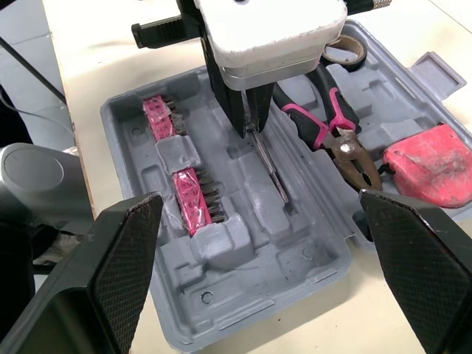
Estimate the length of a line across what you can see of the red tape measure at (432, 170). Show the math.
Actual size: about 5.5 cm
Opposite edges: (418, 133), (447, 207)
Apparent size = sqrt((447 - 418)^2 + (207 - 133)^2) = 79 px
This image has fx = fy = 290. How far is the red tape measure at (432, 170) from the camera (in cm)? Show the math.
Distance from the camera = focal length * actual size / apparent size = 290 * 5.5 / 79 = 20.2 cm
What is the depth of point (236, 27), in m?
0.09
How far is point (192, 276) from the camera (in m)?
0.18
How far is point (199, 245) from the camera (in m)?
0.18
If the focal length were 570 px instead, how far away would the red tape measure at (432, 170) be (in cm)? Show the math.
Distance from the camera = focal length * actual size / apparent size = 570 * 5.5 / 79 = 39.7 cm
